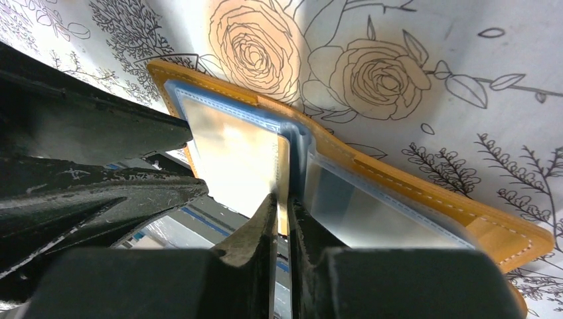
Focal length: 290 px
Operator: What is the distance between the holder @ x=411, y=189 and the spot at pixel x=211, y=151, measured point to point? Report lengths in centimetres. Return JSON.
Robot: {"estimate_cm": 9.7}
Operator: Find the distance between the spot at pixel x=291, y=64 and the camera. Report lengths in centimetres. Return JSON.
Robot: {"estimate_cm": 9.2}
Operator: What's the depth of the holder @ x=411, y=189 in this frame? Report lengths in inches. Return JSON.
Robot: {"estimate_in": 3.7}
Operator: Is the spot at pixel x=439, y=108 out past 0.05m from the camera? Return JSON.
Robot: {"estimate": true}
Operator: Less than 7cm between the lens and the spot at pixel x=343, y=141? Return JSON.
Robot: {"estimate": false}
